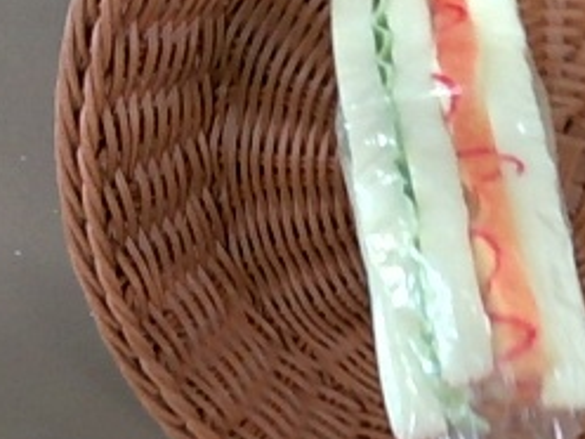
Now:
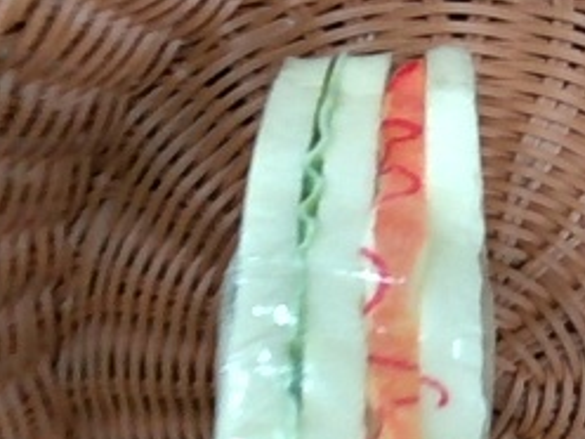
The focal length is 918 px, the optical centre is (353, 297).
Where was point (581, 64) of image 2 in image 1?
out of view
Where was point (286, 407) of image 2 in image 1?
[404, 203]
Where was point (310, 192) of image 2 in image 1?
[382, 44]
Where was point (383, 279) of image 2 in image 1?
[453, 92]
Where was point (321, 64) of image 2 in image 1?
out of view
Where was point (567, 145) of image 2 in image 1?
out of view
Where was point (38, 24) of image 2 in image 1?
out of view
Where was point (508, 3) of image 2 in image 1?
out of view
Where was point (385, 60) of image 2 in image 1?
out of view
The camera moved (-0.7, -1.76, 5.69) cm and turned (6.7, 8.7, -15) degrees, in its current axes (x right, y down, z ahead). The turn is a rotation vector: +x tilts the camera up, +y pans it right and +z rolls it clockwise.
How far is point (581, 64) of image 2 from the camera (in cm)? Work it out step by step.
Same point in image 1: out of view, so can't triangulate
Estimated depth ~ 22.8 cm
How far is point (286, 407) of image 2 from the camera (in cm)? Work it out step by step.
Same point in image 1: (404, 203)
Lens distortion: small
Corrected for the turn = (404, 203) rotated by (-6.7, -8.7, 15) degrees = (274, 308)
Disparity in y = 308 - 407 = -99 px
Pixels from centre = 308 - 297 = 11 px
Depth = (focal length * move down - pixels from centre * move ahead) / disparity = (918 * (-1.76) - 11 * 5.69) / (-99) = (-1615.68 - 62.59) / (-99) = -1678.27 / (-99) = 17.0 cm
